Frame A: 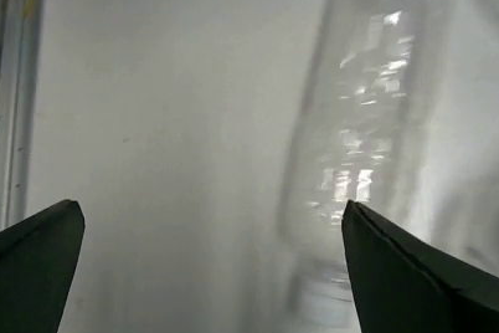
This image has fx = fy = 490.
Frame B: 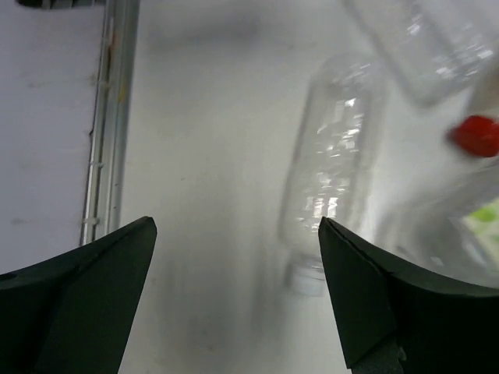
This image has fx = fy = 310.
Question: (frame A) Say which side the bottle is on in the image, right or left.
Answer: Right.

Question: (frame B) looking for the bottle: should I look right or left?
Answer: Right.

